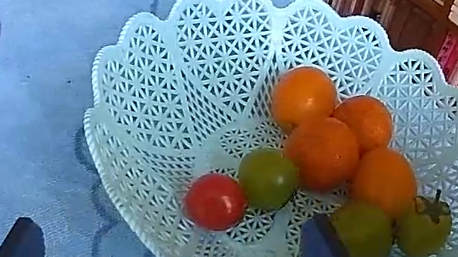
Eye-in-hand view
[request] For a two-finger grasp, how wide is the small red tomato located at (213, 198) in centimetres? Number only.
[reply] 2.7
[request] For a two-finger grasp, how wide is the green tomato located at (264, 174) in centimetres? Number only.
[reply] 2.8
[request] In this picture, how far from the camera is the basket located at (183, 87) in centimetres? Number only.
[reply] 26.9
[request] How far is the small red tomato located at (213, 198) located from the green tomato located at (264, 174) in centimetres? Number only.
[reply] 2.8
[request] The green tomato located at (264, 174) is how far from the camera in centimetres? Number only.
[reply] 21.9
